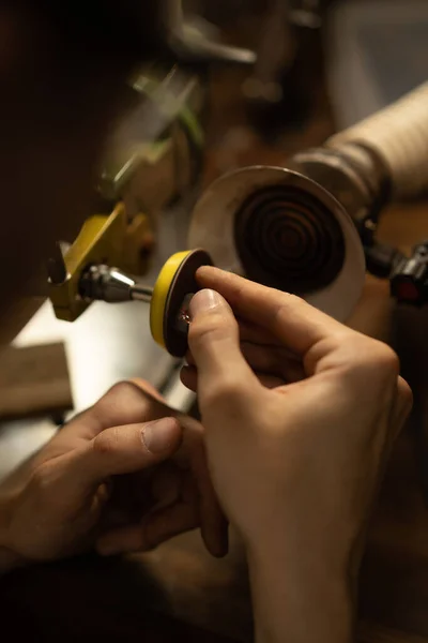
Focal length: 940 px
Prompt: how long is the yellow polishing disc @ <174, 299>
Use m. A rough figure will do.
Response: 0.05 meters.

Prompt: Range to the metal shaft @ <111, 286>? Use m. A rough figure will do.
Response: 0.53 meters.

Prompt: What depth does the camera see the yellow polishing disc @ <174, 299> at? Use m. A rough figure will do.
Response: 0.50 meters.

